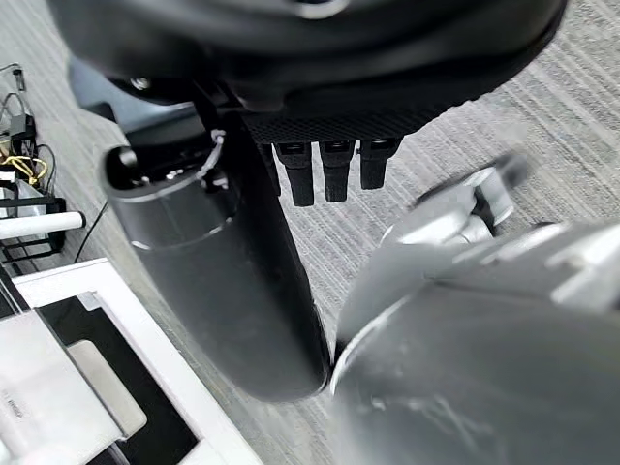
* **depth to the spot at pixel (20, 420):** 0.49 metres.
* **the spot at pixel (15, 414)/the spot at pixel (70, 183) closer to camera:** The spot at pixel (15, 414).
* **farther from lens, the spot at pixel (236, 424) or the spot at pixel (59, 130):** The spot at pixel (59, 130).
* **the spot at pixel (497, 165) camera range:** 0.53 metres.
* **estimated depth of the spot at pixel (402, 192):** 0.60 metres.
